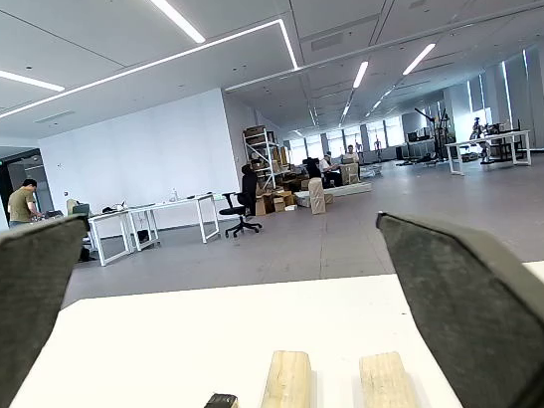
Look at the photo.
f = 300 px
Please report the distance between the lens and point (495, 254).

59 mm.

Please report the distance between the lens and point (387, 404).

234 mm.

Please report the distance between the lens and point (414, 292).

79 mm.

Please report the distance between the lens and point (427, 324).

75 mm.

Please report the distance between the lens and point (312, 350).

356 mm.

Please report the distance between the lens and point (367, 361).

289 mm.

